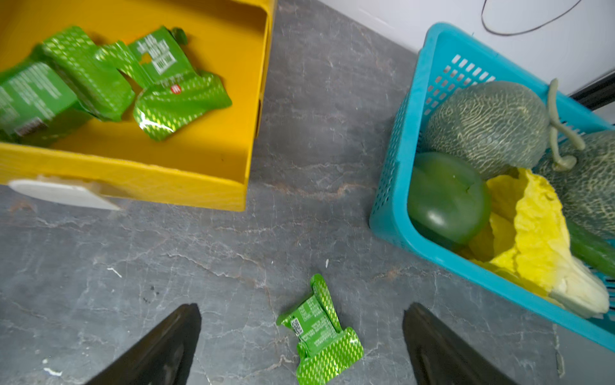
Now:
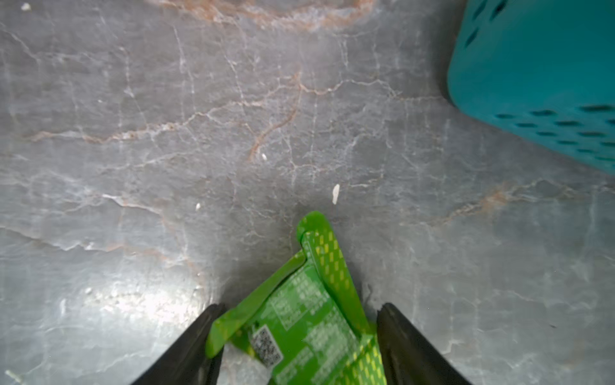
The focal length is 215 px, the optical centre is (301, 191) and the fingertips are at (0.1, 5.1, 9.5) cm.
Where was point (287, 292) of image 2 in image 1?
[305, 306]
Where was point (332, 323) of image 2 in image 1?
[323, 321]
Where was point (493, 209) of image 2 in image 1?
[392, 277]
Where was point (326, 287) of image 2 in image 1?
[321, 306]
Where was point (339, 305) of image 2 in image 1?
[327, 314]
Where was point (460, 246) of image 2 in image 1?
[379, 293]
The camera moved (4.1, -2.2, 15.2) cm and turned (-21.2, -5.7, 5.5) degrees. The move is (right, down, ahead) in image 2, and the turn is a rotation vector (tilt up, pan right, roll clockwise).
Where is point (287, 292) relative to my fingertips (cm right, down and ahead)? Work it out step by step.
Same point in image 1: (305, 306)
Lens distortion: small, but non-square pixels can throw off triangulation
Depth ≈ 8.5 cm
Right of the camera ≈ -0.5 cm
Down from the camera ≈ 3.7 cm
Offset = (right, down, depth) − fingertips = (-0.5, 3.7, 8.5) − (0.1, 5.1, 9.5) = (-0.6, -1.4, -1.0) cm
Between the fingers? maybe
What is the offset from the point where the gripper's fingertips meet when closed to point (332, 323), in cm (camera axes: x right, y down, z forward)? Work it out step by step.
Same point in image 1: (323, 321)
Lens distortion: small, but non-square pixels can throw off triangulation
Depth ≈ 8.7 cm
Right of the camera ≈ 1.3 cm
Down from the camera ≈ 5.0 cm
Offset = (right, down, depth) − fingertips = (1.3, 5.0, 8.7) − (0.1, 5.1, 9.5) = (1.2, -0.1, -0.8) cm
Between the fingers? yes
